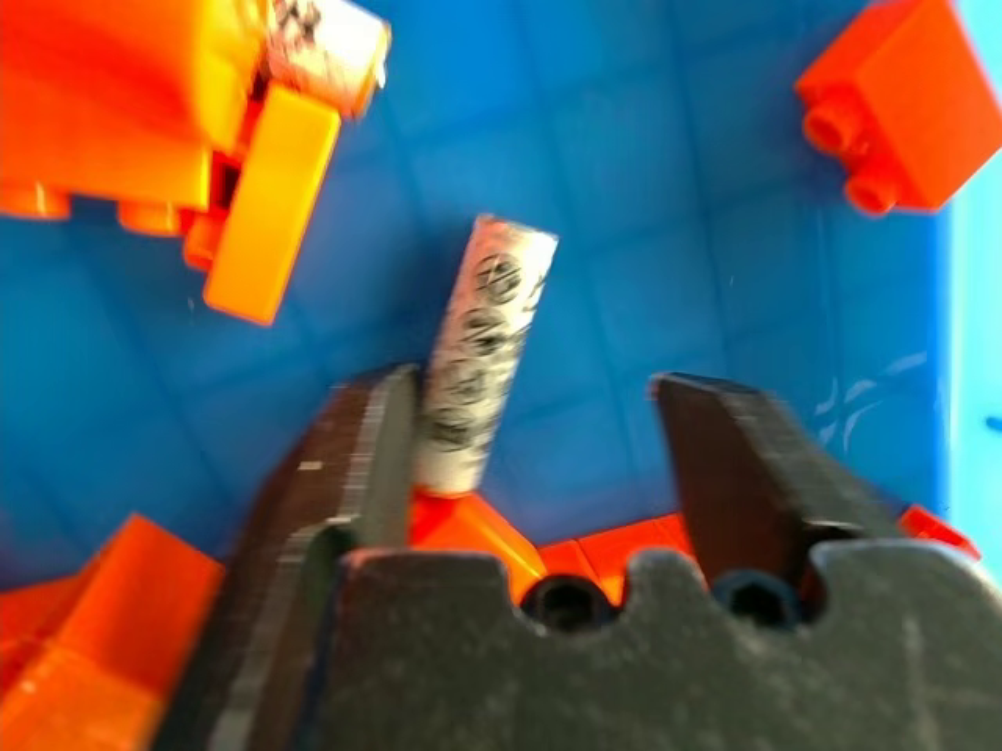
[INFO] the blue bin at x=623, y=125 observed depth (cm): 10.7
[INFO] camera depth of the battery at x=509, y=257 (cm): 9.6
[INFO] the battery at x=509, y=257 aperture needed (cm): 1.4
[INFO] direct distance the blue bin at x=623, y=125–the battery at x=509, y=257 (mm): 34
